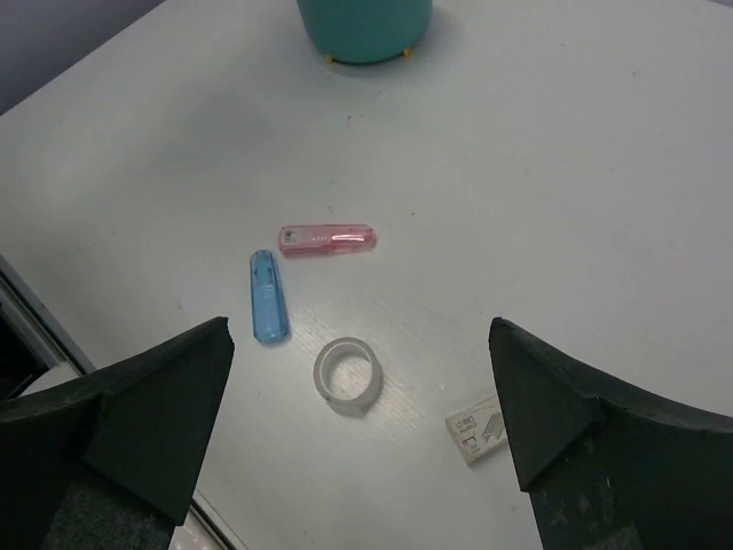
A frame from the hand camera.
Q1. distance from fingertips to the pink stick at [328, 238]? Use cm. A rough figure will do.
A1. My estimate: 25 cm.

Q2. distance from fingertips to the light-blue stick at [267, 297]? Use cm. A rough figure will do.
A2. My estimate: 24 cm.

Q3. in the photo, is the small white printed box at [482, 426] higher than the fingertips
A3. No.

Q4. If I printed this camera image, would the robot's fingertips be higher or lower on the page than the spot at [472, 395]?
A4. In the camera image, the robot's fingertips appear higher than the spot at [472, 395].

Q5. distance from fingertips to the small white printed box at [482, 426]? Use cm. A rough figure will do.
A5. My estimate: 19 cm.

